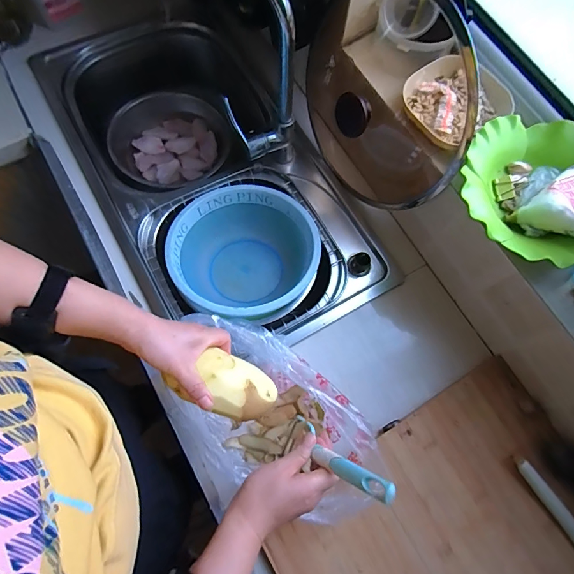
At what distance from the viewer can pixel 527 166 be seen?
51.7 centimetres

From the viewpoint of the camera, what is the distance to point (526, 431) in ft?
1.901

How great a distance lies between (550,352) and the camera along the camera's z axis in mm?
512

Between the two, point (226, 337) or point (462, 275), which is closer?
point (226, 337)

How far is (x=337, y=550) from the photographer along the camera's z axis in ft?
1.665

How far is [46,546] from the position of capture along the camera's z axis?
0.213m

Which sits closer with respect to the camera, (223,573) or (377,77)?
(223,573)

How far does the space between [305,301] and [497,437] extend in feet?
1.184

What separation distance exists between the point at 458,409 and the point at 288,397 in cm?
26.1

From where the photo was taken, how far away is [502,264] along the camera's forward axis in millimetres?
526

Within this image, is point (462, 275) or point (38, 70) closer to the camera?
point (462, 275)

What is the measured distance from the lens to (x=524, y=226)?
488 millimetres

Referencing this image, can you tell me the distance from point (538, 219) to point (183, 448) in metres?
0.577

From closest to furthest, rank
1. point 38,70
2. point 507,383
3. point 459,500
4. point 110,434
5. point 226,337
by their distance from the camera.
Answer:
point 110,434 < point 226,337 < point 459,500 < point 507,383 < point 38,70

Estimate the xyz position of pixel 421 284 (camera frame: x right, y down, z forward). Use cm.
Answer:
(24.1, -0.4, 66.4)

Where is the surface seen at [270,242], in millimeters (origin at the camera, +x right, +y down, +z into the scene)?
(-32, -85, 714)

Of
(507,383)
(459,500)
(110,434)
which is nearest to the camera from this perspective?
(110,434)

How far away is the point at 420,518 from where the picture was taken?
0.521 meters

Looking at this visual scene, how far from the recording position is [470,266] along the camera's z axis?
57.1 cm

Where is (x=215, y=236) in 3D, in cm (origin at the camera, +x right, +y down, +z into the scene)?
(-13.3, -9.3, 69.1)

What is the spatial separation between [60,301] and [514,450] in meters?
0.647

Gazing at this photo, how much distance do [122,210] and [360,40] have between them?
48.4cm

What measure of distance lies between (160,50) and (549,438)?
3.457 ft
